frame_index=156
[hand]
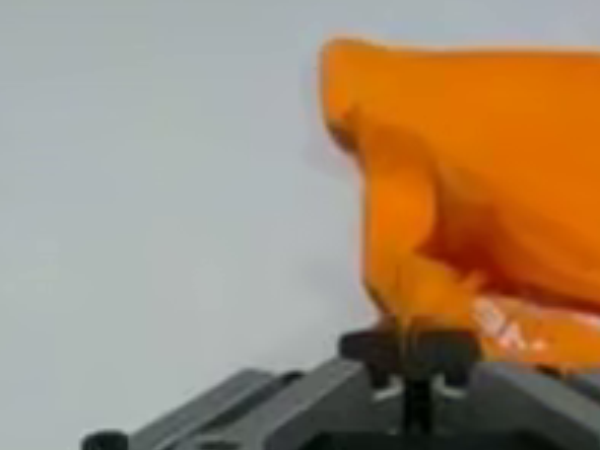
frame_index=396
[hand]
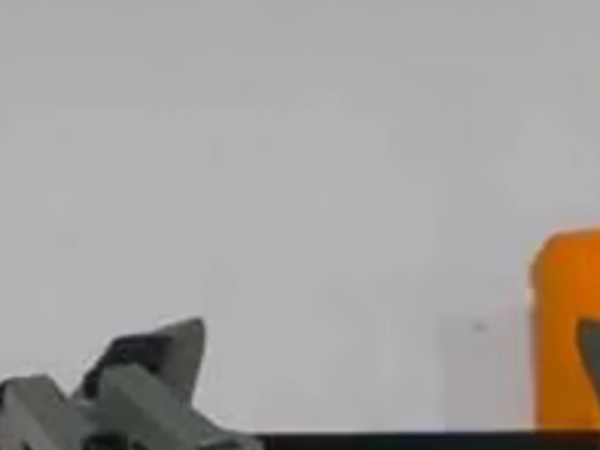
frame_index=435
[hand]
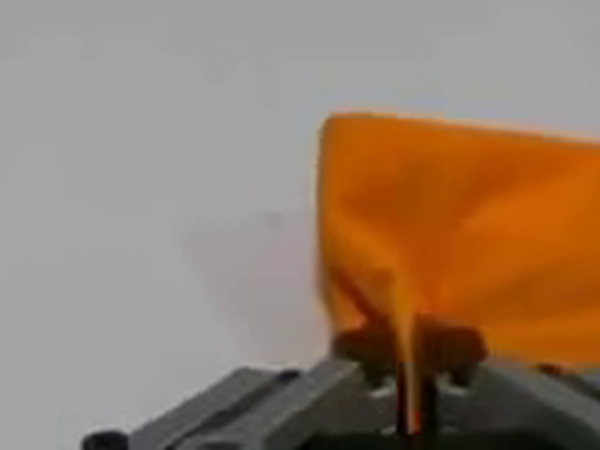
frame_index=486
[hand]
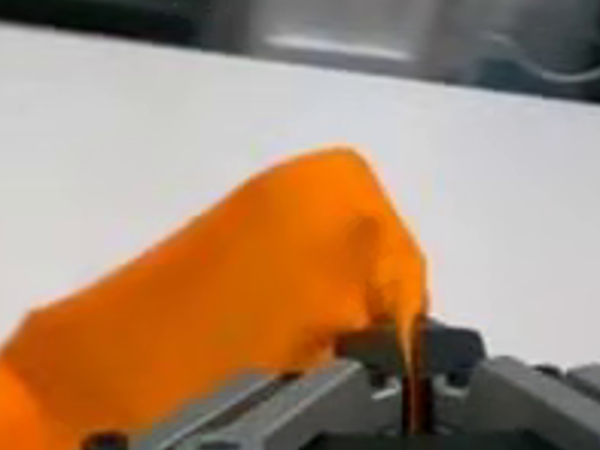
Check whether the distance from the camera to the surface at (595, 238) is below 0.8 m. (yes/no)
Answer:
yes
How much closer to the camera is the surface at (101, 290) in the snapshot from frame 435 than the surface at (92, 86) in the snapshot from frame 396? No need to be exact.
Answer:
0.18 m
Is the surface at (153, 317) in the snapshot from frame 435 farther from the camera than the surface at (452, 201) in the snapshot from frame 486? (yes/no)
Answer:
no
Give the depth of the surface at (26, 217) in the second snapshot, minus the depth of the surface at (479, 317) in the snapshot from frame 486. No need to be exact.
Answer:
-0.12 m
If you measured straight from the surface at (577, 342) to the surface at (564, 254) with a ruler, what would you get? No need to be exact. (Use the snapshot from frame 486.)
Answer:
approx. 0.08 m
